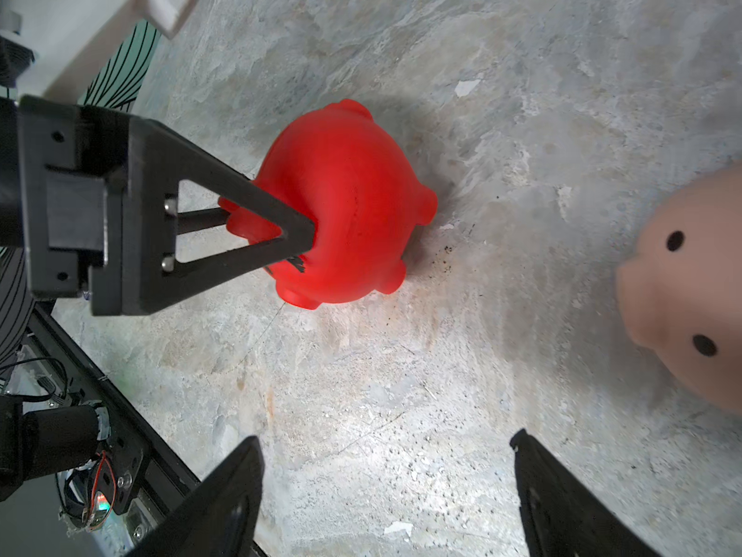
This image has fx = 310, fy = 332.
Question: Report the distance the red piggy bank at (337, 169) lies ahead of the fingertips along the gripper's heading.
[A] 66 millimetres
[B] 38 millimetres
[C] 114 millimetres
Answer: [C] 114 millimetres

Question: Give the lateral move that would center the gripper on the red piggy bank.
[A] right: 25 millimetres
[B] left: 25 millimetres
Answer: [B] left: 25 millimetres

